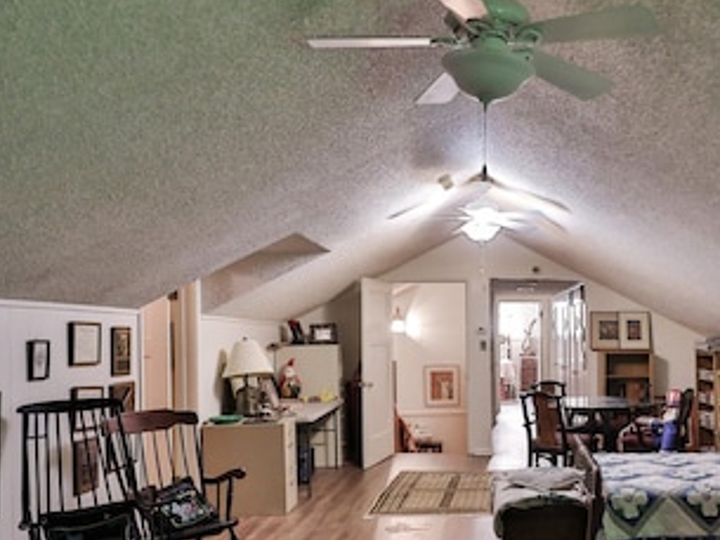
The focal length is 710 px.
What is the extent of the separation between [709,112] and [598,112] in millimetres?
597

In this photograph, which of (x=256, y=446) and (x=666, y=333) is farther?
(x=666, y=333)

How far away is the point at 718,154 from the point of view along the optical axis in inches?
114

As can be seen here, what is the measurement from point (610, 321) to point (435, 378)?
283 centimetres

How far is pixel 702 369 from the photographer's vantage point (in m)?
7.23

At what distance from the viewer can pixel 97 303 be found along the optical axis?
14.2 ft

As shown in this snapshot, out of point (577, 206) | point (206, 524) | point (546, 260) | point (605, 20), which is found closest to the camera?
point (605, 20)

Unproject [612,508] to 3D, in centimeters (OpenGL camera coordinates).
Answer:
(130, -123, -340)

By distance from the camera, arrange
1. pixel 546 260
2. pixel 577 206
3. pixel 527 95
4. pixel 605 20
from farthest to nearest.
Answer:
pixel 546 260 > pixel 577 206 > pixel 527 95 > pixel 605 20

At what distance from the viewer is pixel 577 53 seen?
2.70m

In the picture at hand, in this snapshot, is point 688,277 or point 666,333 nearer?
point 688,277

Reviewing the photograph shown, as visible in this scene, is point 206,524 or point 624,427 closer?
point 206,524

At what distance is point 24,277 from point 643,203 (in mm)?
3207

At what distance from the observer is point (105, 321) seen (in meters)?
4.47

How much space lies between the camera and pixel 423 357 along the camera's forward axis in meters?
9.92

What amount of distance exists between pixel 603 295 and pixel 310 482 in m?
3.88

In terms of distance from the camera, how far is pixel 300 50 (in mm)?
2564

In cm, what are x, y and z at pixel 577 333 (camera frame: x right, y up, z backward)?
(263, -76, -821)

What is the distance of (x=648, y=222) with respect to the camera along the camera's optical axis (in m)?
4.43

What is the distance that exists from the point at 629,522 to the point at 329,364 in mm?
4583

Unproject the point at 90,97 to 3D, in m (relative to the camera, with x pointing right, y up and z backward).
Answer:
(-0.74, 0.48, -2.31)

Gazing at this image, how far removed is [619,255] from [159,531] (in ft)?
13.4

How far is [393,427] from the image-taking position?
813 cm
